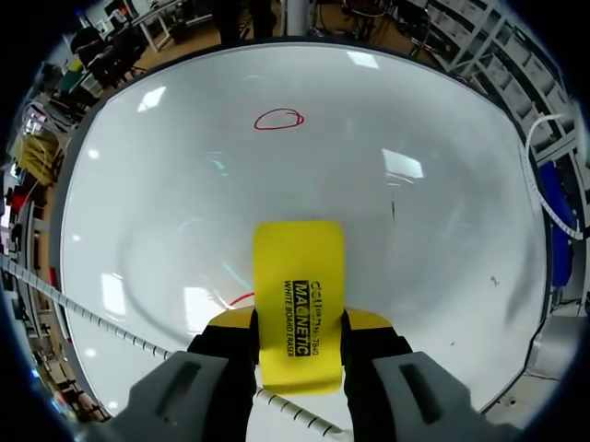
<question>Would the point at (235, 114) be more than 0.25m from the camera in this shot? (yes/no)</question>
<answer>no</answer>
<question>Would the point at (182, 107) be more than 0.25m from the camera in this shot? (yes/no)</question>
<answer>no</answer>
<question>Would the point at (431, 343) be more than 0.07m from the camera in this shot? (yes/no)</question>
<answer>yes</answer>
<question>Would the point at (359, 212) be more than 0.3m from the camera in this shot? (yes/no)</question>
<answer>no</answer>
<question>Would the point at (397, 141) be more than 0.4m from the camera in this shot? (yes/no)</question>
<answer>no</answer>
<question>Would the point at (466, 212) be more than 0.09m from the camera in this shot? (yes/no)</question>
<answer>yes</answer>
